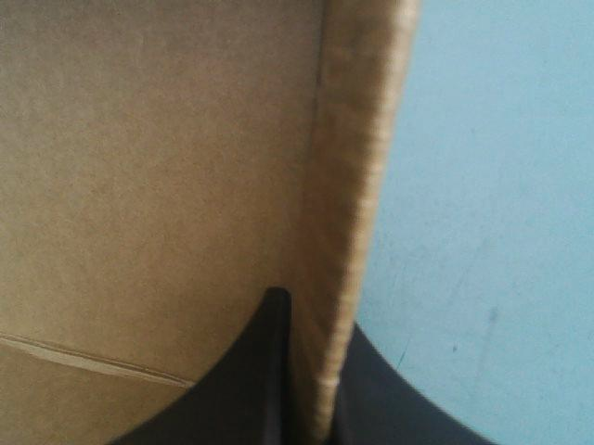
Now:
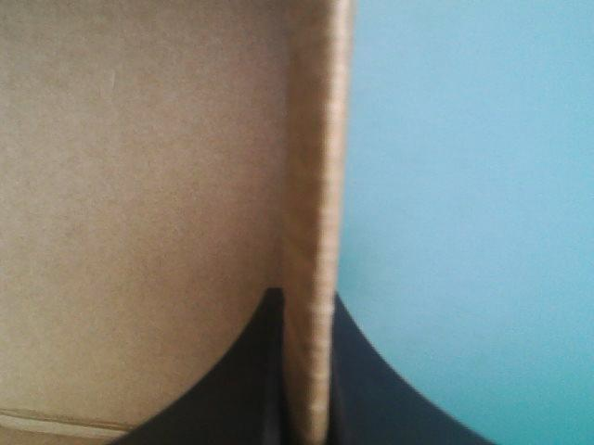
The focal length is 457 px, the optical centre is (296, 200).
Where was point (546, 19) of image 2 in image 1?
out of view
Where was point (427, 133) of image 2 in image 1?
out of view
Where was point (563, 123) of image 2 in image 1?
out of view
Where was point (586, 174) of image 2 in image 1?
out of view
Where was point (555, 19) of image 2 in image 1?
out of view
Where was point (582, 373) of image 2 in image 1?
out of view
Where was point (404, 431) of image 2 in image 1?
on the gripper
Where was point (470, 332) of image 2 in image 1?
out of view
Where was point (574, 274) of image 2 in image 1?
out of view
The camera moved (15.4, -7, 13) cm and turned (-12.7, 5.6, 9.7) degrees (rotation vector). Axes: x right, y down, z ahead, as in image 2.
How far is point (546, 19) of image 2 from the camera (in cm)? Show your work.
In image 1: out of view, so can't triangulate
Estimated depth ≈ 23.3 cm
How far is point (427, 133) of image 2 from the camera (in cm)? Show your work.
In image 1: out of view, so can't triangulate
Estimated depth ≈ 23.2 cm
